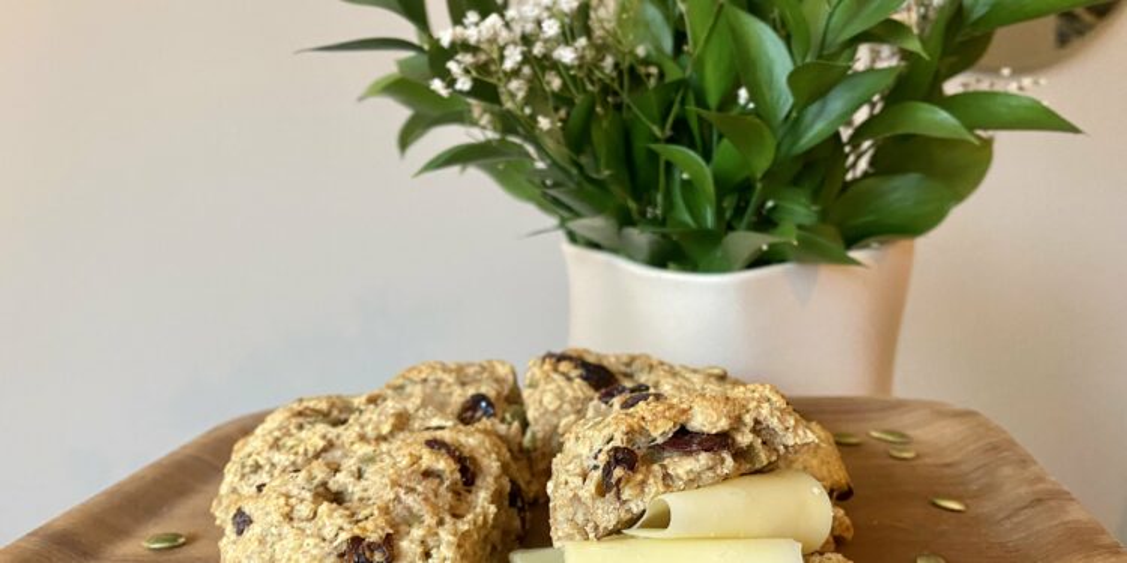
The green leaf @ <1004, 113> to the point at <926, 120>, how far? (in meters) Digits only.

0.035

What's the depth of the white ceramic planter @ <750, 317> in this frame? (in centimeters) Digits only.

58.8

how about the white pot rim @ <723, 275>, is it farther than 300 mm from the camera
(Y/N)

Y

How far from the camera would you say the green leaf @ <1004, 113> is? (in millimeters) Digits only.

573

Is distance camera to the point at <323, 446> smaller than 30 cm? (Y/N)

N

